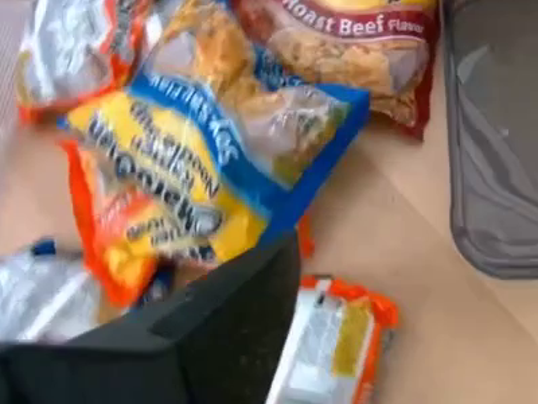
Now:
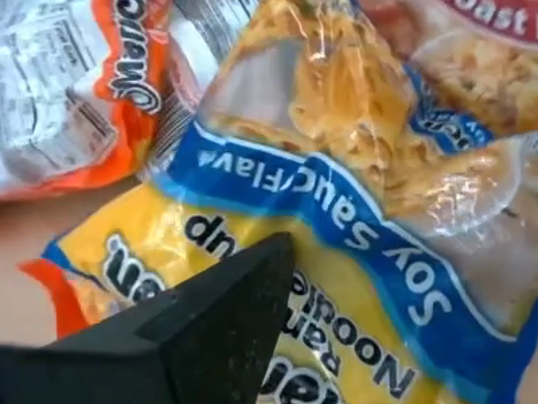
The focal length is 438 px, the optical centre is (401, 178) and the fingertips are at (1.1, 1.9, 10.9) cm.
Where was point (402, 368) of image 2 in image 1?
[215, 183]
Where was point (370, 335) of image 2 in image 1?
[205, 168]
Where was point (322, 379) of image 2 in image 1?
[182, 188]
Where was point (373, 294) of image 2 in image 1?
[205, 147]
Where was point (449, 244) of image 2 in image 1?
[248, 129]
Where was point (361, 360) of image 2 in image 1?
[201, 180]
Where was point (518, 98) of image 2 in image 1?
[322, 67]
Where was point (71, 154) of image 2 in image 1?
[86, 81]
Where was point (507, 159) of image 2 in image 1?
[285, 96]
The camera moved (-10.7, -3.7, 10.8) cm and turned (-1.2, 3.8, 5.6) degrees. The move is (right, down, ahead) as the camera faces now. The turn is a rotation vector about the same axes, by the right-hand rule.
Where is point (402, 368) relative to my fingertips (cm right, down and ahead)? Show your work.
In image 1: (215, 183)
Lens distortion: small
With the camera's turn undone = (215, 183) rotated by (1.2, -3.8, -5.6) degrees = (181, 194)
Shift in x = 181 - 402 = -221 px
Pixels from centre = 181 - 401 = -220 px
Depth = (focal length * move right - pixels from centre * move ahead) / shift = (438 * (-10.7) - (-220) * 10.8) / (-221) = (-4686.6 - (-2376)) / (-221) = -2310.6 / (-221) = 10.5 cm
Right of the camera = (x - centre x) * depth / focal length = (402 - 401) * 10.5 / 438 = 0.0 cm
Down from the camera = (y - centre y) * depth / focal length = (368 - 178) * 10.5 / 438 = 4.6 cm
Offset = (right, down, depth) - fingertips = (0.0, 4.6, 10.5) - (1.1, 1.9, 10.9) = (-1.1, 2.7, -0.4) cm
Between the fingers? no
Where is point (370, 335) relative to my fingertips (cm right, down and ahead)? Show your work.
In image 1: (205, 168)
Lens distortion: small
With the camera's turn undone = (205, 168) rotated by (1.2, -3.8, -5.6) degrees = (169, 180)
Shift in x = 169 - 370 = -201 px
Pixels from centre = 169 - 401 = -232 px
Depth = (focal length * move right - pixels from centre * move ahead) / shift = (438 * (-10.7) - (-232) * 10.8) / (-201) = (-4686.6 - (-2505.6)) / (-201) = -2181 / (-201) = 10.9 cm
Right of the camera = (x - centre x) * depth / focal length = (370 - 401) * 10.9 / 438 = -0.8 cm
Down from the camera = (y - centre y) * depth / focal length = (335 - 178) * 10.9 / 438 = 3.9 cm
Offset = (right, down, depth) - fingertips = (-0.8, 3.9, 10.9) - (1.1, 1.9, 10.9) = (-1.9, 2.0, 0.0) cm
Between the fingers? no
